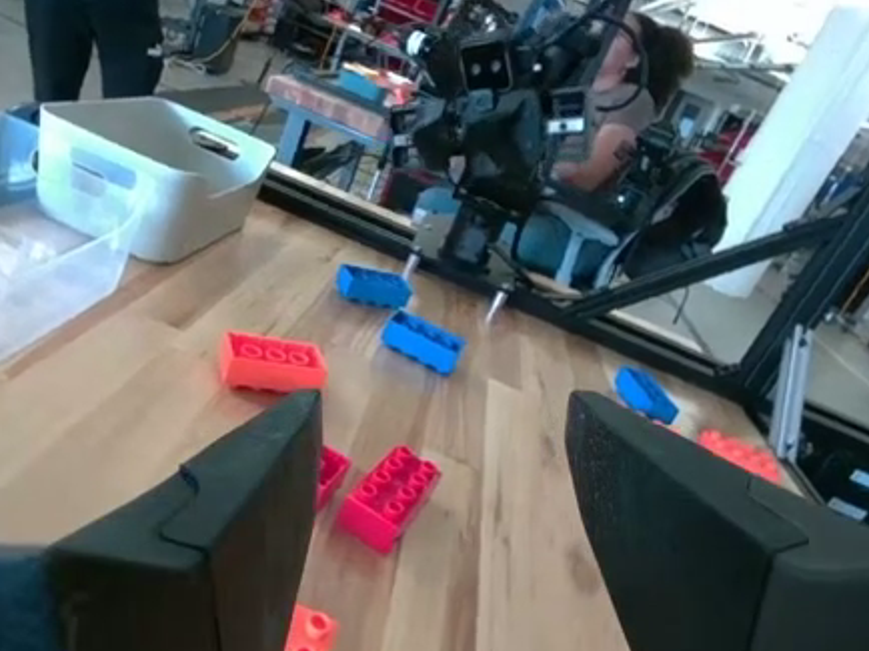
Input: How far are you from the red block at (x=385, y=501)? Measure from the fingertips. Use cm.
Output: 24.4
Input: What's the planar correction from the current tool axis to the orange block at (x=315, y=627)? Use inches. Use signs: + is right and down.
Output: -1.7, 5.8
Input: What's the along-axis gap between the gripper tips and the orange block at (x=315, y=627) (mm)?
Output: 98
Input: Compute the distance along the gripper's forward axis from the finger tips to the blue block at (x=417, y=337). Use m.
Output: 0.396
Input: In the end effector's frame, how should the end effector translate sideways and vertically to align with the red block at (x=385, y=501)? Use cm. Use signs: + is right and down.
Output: -1.7, 15.4
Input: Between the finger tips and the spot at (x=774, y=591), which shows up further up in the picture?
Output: the finger tips
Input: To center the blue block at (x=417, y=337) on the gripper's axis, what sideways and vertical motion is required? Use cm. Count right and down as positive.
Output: 0.5, 14.6
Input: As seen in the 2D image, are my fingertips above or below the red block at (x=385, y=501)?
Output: above
